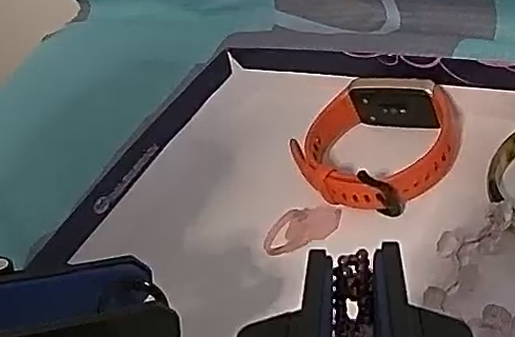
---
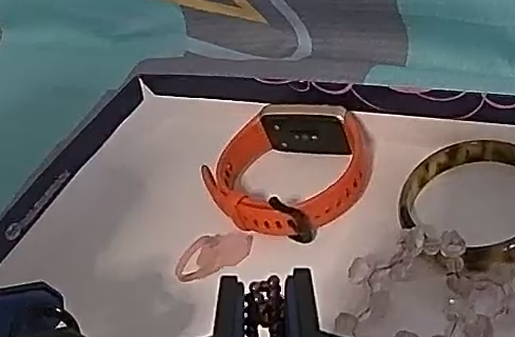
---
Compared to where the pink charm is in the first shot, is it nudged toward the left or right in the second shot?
Left

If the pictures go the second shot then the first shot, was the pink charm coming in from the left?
Yes

